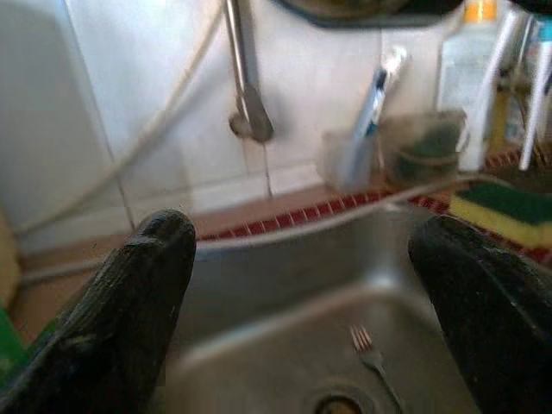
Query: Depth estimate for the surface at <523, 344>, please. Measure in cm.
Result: about 6 cm
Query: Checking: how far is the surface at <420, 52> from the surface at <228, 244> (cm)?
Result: about 40 cm
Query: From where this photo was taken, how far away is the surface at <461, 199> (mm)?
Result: about 389 mm
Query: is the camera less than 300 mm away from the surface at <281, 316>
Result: nope
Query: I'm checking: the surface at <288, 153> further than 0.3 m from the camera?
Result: yep
